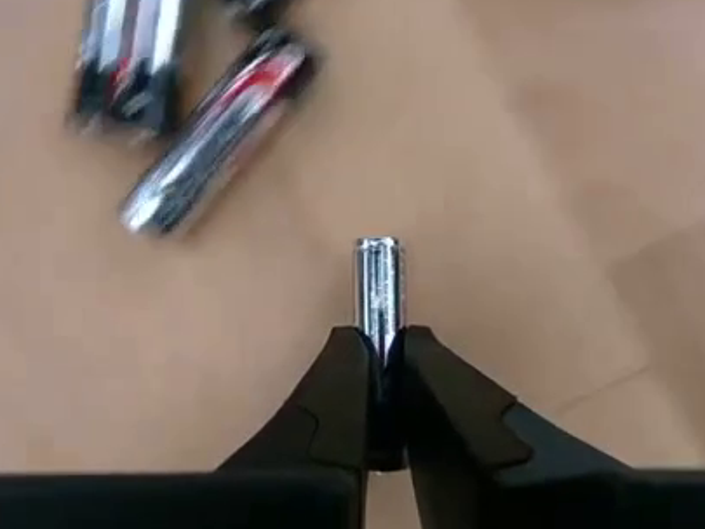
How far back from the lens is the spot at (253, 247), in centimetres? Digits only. 11.1
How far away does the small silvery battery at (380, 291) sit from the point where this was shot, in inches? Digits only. 4.2
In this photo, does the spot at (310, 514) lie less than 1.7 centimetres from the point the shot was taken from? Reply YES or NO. NO
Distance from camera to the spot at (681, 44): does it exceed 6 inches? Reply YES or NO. NO
